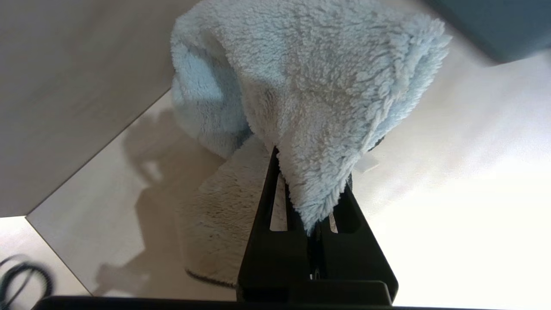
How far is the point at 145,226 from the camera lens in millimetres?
185

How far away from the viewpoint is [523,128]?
0.672ft

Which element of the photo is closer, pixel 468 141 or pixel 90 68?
pixel 90 68

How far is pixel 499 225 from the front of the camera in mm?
194

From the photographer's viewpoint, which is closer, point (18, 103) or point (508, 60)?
point (18, 103)

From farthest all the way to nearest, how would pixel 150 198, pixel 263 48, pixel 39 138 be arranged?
pixel 150 198 → pixel 39 138 → pixel 263 48

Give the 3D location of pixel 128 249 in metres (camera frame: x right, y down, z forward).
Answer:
(-0.096, 0.059, 0.182)

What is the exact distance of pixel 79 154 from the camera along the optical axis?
0.18 m

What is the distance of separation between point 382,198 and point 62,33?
0.20 meters

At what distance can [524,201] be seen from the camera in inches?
7.75

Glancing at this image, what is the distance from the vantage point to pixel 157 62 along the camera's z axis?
178 mm

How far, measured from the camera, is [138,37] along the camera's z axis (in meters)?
0.15

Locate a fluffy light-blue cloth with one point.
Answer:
[310,77]

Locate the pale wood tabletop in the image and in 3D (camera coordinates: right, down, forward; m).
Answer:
(452, 193), at (0.125, 0.024, 0.196)

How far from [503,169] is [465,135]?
3.6 centimetres

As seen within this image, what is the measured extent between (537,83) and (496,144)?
0.195ft

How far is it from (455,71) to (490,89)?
0.095ft

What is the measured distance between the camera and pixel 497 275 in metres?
0.19

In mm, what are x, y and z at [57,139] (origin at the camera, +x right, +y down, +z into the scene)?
(-126, -11, 161)
